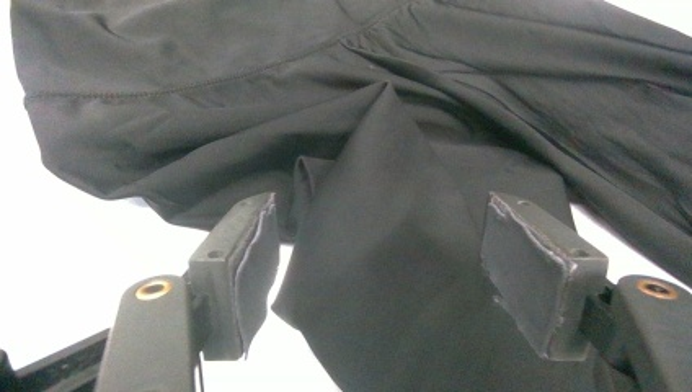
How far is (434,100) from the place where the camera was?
0.703ft

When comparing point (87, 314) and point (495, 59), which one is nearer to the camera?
point (87, 314)

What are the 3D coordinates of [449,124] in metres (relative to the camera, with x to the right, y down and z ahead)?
(0.062, -0.043, 0.212)

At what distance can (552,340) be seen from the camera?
7.2cm

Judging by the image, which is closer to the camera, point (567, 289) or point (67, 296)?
point (567, 289)

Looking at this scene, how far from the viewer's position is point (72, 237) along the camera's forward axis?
0.15 meters

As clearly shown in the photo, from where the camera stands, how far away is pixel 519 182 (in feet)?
0.64

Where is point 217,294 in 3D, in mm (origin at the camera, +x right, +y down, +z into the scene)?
(-25, 19, 69)

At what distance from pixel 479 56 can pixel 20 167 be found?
0.854ft

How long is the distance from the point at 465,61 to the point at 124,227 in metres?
0.22

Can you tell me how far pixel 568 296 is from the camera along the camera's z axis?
0.07 m

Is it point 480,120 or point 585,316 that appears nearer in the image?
point 585,316

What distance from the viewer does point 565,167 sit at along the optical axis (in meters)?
0.20

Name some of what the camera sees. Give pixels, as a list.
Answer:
- black cloth (392, 237)

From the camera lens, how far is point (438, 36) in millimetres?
237

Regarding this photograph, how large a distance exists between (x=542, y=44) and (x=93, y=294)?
28.9 cm

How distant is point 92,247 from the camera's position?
0.15 m

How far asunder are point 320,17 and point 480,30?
0.11m
